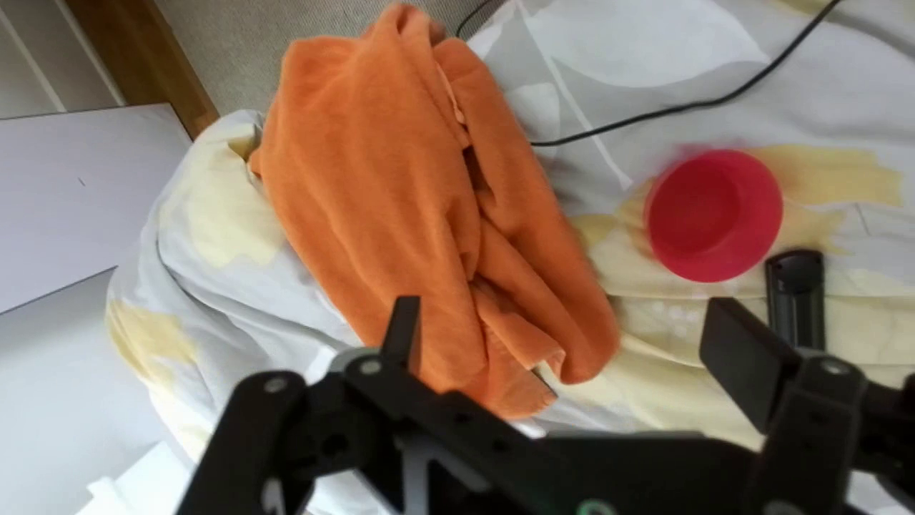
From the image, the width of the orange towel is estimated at twenty-six centimetres.
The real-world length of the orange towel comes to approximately fifty-two centimetres.
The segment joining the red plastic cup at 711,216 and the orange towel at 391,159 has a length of thirty-one centimetres.
